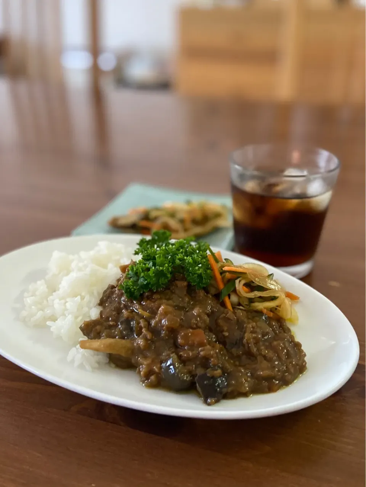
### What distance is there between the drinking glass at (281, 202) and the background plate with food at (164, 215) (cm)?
12.0 cm

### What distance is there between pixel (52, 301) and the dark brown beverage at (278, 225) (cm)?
18.3 cm

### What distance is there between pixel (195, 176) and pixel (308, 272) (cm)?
21.9 cm

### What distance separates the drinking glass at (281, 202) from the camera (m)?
0.549 m

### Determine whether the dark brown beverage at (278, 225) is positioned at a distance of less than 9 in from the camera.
no

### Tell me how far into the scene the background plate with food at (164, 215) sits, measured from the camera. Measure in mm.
626 mm

